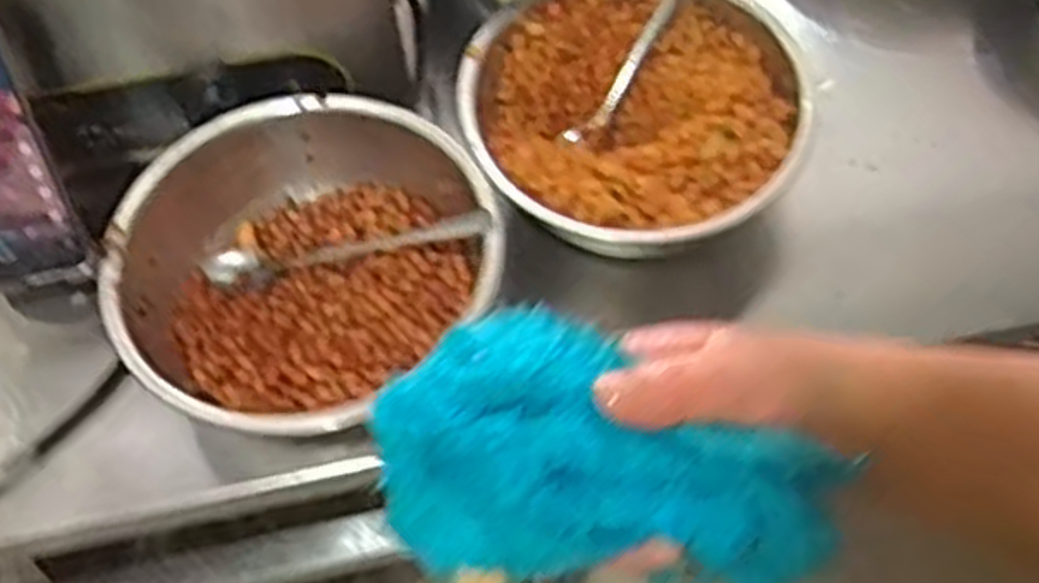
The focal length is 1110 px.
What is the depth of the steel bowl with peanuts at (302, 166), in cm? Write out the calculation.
Endpoints: (98, 261), (506, 261)
True span: about 24.3 cm
Span in the image = 506 - 98 = 408 px
Distance from the camera = focal length * true span / span in the image = 1110 * 24.3 / 408 = 66.1 cm
